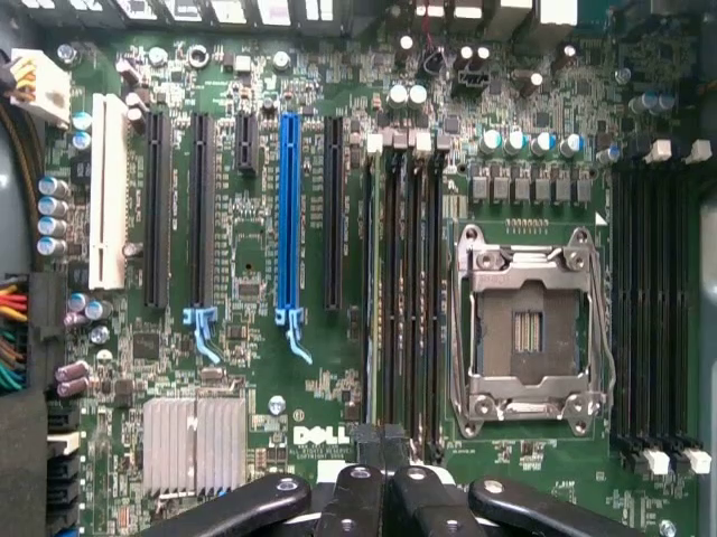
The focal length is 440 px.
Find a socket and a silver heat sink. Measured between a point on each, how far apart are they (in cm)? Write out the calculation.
Socket: pixel (528, 331), depth ~ 21.8 cm
Silver heat sink: pixel (193, 445), depth ~ 20.3 cm
Offset across the image ~ 16.8 cm
Depth offset = 21.8 - 20.3 = 1.5 cm
Total distance = sqrt(offset across the image**2 + depth offset**2) = sqrt(16.8**2 + 1.5**2) = 16.9 cm
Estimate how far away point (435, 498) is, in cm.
9.7
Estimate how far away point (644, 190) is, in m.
0.220
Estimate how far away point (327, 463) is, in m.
0.214
